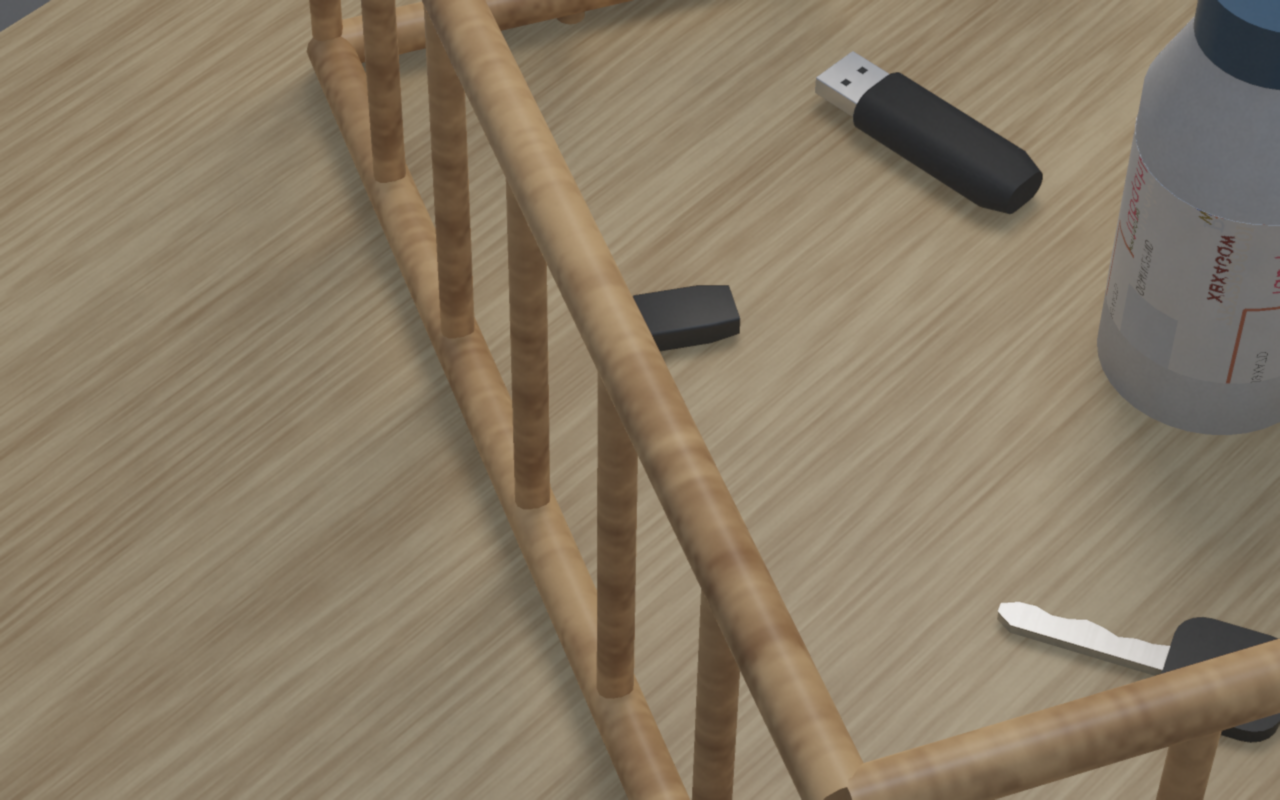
<question>How far into the scene is the spot at (900,47), counting from the camera? Use a full sentence.</question>
<answer>The spot at (900,47) has a depth from the camera of 26.1 inches.</answer>
<question>Kindly provide the distance between the spot at (1106,18) and the plug at (932,134). Reply in plain English.</question>
<answer>Straight-line distance, the spot at (1106,18) to the plug at (932,134): 2.5 inches.</answer>
<question>quick q: the plug at (932,134) under 10 inches from the cam? Return a boolean.</question>
<answer>False</answer>
<question>Is the spot at (1126,129) farther from the camera than the spot at (1179,685), or is it the other way around? Use a full sentence.</question>
<answer>As for the spot at (1126,129) and the spot at (1179,685), the farther away is the spot at (1126,129).</answer>
<question>Can you measure the spot at (5,583) to the spot at (1179,685)? Use a full sentence.</question>
<answer>Between the spot at (5,583) and the spot at (1179,685), the distance is 9.4 inches.</answer>
<question>Quick one: the spot at (5,583) or the spot at (1106,18), which is farther out from the camera? Use a full sentence.</question>
<answer>Between the spot at (1106,18) and the spot at (5,583), the one lying at greater depth is the spot at (1106,18).</answer>
